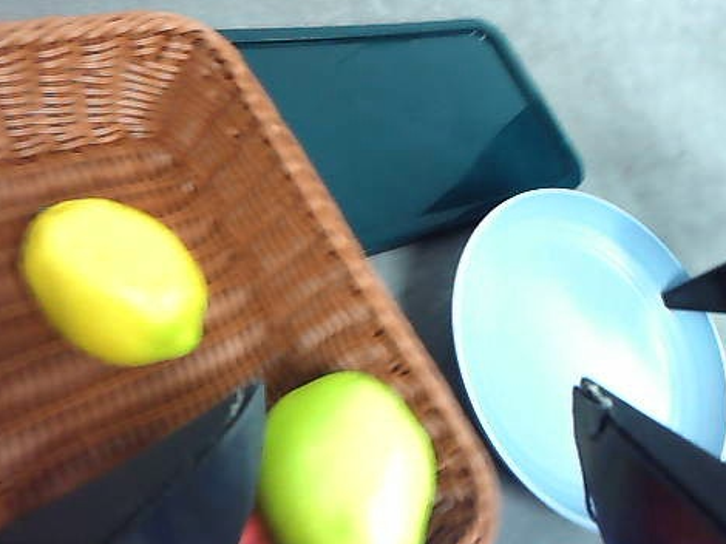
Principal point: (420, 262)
Q: Tell me the x, y and z of the lemon as seen from the camera, in cm, with x right, y down, z forward.
A: -11.9, 0.7, 27.1
